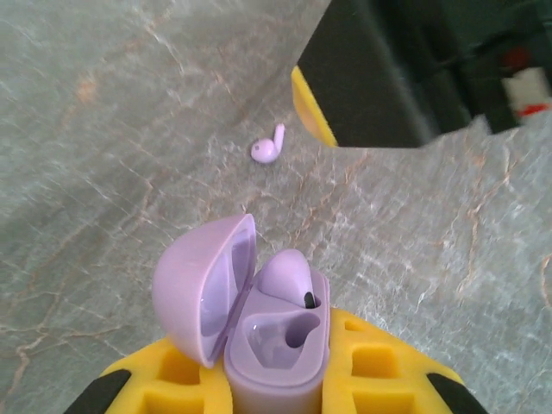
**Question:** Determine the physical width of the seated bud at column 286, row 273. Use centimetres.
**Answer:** 1.2 centimetres.

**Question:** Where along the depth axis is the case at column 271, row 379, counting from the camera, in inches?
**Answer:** 2.3 inches.

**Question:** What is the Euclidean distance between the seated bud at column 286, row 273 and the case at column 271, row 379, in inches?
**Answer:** 1.1 inches.

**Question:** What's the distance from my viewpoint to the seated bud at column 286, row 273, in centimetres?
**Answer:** 8.0 centimetres.

